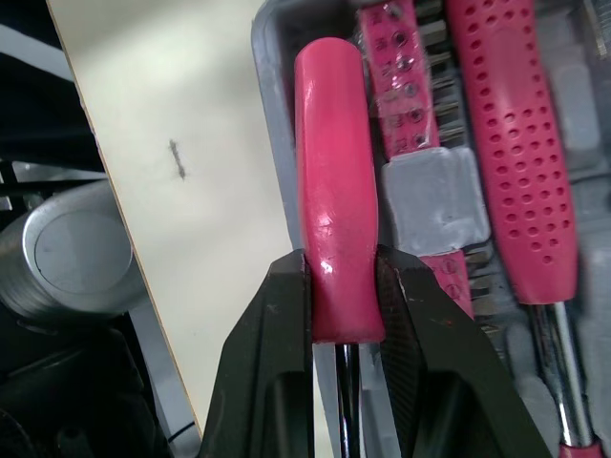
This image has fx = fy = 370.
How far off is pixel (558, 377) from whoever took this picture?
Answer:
4.5 inches
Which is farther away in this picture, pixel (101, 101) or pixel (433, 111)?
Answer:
pixel (101, 101)
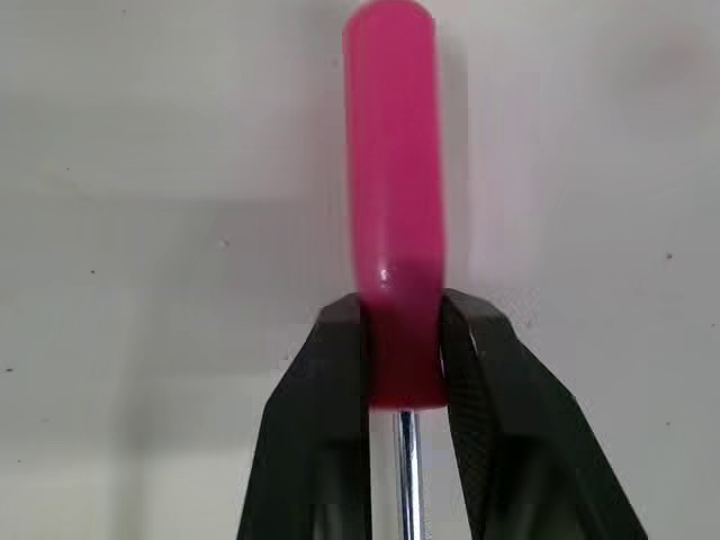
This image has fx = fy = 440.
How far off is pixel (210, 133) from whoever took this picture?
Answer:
4.1 inches
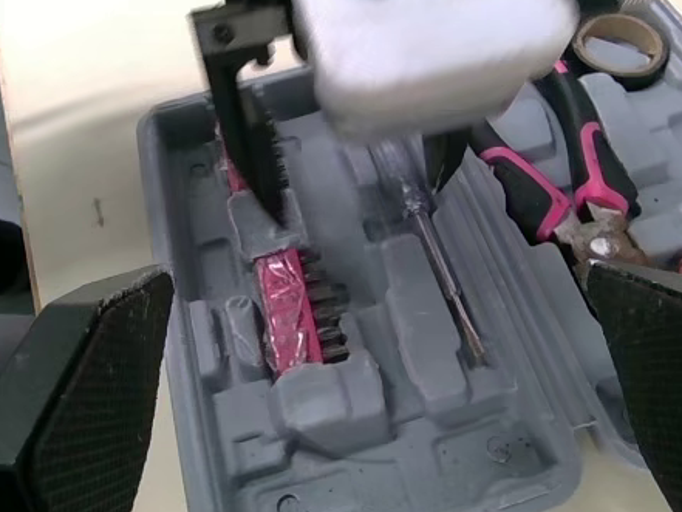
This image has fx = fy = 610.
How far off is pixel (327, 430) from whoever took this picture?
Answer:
8.0 inches
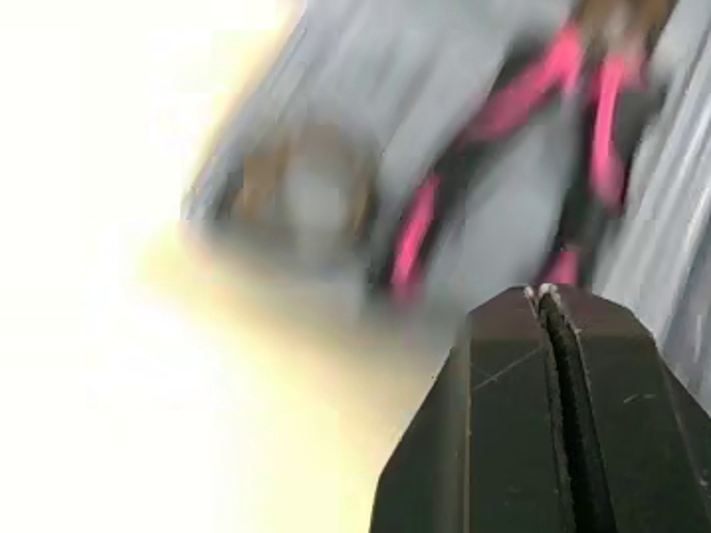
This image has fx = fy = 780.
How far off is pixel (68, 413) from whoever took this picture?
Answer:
9.1 inches
